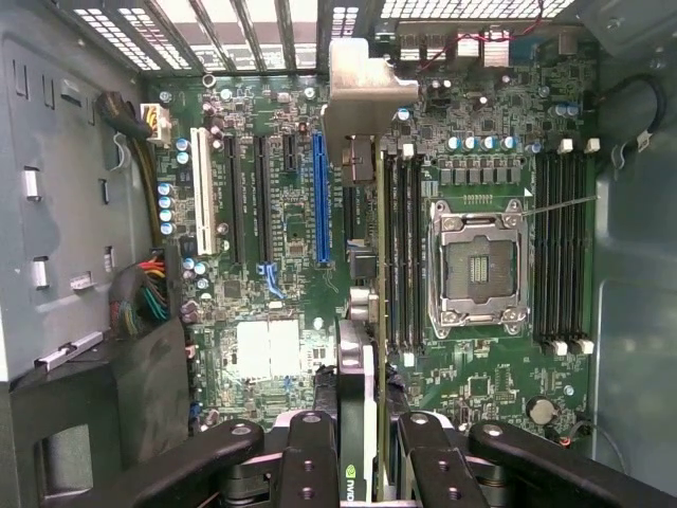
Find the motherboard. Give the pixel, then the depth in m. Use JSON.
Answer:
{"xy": [286, 350], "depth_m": 0.304}

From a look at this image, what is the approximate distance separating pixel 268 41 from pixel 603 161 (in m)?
0.249

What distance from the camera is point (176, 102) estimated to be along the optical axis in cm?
28.8

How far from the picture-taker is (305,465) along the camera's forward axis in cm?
8.4

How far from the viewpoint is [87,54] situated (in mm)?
221

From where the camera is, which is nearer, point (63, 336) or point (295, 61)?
point (63, 336)

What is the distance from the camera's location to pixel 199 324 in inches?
11.94

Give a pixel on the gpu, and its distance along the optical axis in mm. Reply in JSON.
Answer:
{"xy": [362, 370], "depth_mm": 131}

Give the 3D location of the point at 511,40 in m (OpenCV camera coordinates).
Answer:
(0.119, -0.149, 0.282)

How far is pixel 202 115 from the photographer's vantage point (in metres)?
0.290

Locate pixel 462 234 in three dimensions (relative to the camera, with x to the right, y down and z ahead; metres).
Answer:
(0.091, -0.018, 0.303)

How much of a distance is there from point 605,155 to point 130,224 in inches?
13.12

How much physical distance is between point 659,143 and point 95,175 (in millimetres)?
336

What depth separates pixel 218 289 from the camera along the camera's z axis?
0.989ft

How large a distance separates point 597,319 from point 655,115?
0.147 metres

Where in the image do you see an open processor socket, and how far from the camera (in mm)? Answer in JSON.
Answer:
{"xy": [476, 264], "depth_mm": 309}

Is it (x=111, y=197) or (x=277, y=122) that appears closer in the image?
(x=111, y=197)

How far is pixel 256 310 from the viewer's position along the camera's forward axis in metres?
0.305

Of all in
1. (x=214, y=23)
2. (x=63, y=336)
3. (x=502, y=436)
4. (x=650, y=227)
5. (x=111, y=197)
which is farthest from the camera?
(x=650, y=227)

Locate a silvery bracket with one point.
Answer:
(360,85)

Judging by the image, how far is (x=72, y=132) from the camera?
8.13 inches
